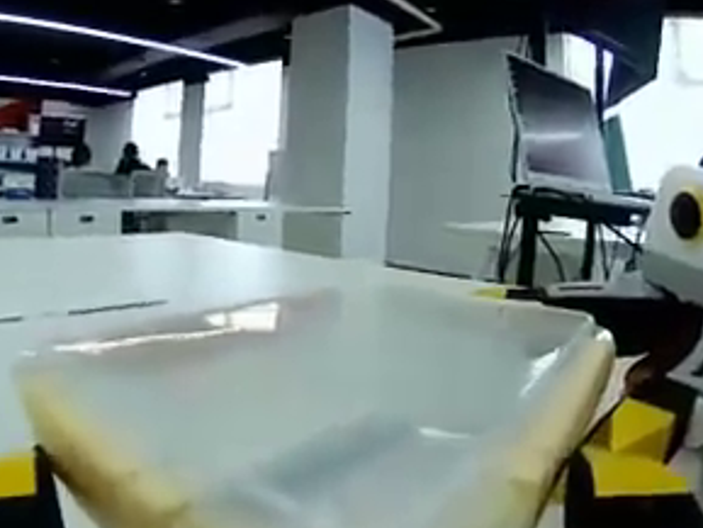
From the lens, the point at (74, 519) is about 0.16 m away.
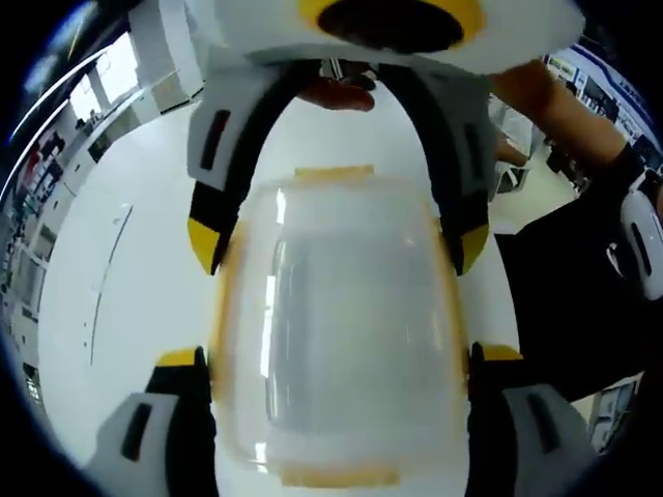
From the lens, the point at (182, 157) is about 0.31 m away.
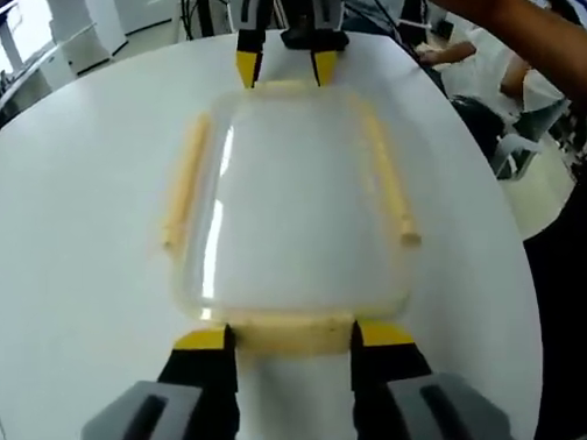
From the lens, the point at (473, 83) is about 0.50 m away.
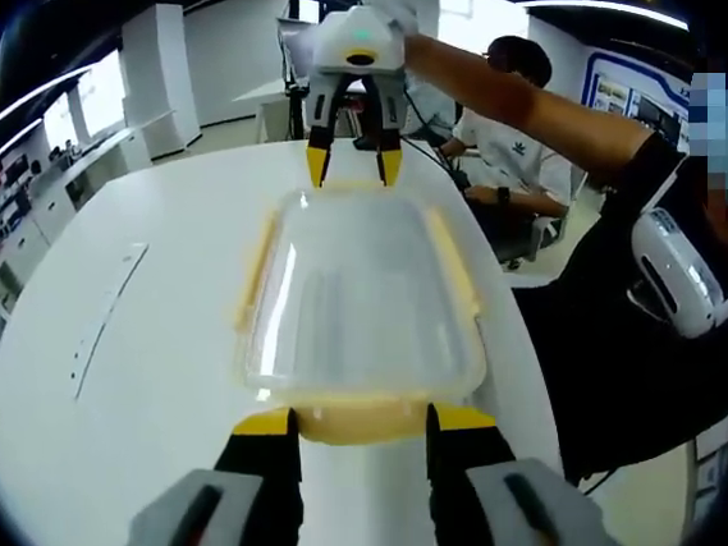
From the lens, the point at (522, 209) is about 0.73 m away.
